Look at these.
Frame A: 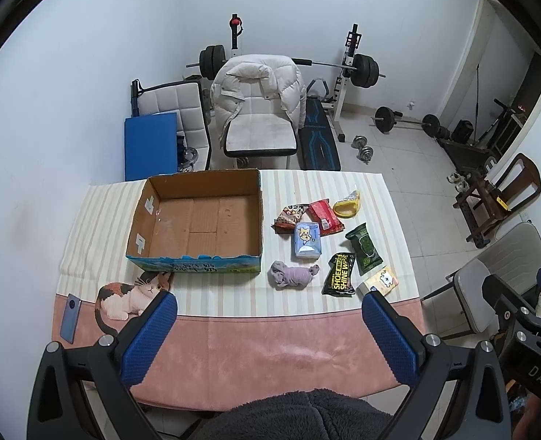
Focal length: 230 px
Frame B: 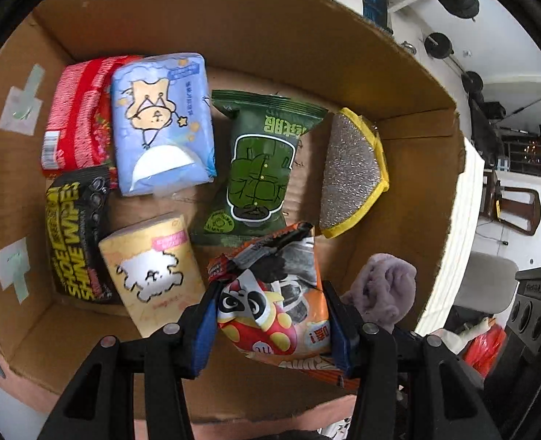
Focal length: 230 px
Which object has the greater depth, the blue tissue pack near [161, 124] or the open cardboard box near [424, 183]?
open cardboard box
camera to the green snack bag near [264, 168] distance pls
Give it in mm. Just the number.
139
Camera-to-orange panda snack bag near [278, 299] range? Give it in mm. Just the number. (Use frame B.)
90
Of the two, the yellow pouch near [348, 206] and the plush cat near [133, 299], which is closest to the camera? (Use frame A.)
plush cat
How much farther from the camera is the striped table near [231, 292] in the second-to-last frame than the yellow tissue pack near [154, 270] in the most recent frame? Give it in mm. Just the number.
403
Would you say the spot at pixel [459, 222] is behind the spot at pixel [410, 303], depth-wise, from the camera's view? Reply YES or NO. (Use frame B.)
YES
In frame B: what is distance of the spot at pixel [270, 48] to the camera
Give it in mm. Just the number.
124
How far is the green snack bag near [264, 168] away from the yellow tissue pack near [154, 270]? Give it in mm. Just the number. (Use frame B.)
97
